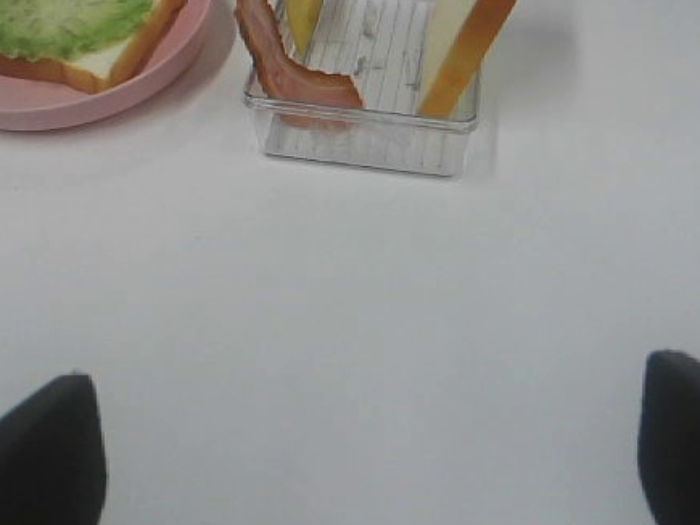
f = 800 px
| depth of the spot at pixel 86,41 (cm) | 50.0 |
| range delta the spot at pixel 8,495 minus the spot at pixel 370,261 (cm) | -34.2 |
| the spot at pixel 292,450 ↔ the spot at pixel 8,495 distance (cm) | 28.5 |
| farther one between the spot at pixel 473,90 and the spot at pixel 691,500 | spot at pixel 473,90 |
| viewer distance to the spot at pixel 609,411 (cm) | 38.3 |
